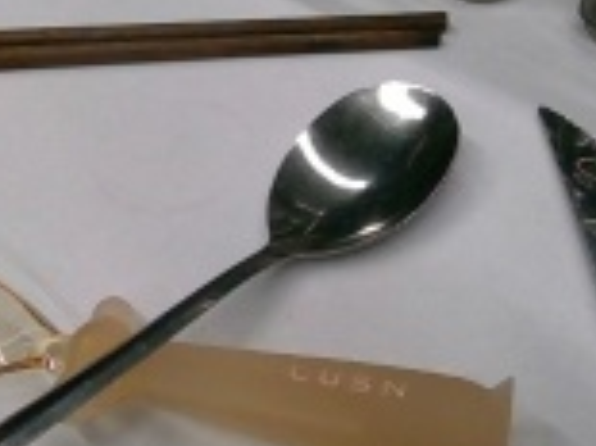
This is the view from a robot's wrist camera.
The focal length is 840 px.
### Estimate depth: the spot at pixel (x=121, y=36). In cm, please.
It's 22.8 centimeters away.

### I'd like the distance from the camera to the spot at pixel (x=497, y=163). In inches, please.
About 7.6 inches from the camera.

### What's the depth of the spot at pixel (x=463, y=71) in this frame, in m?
0.217 meters from the camera.

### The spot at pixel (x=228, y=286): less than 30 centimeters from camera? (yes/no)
yes

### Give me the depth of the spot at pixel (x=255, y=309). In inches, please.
6.6 inches.

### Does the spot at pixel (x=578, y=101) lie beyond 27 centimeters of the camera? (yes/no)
no

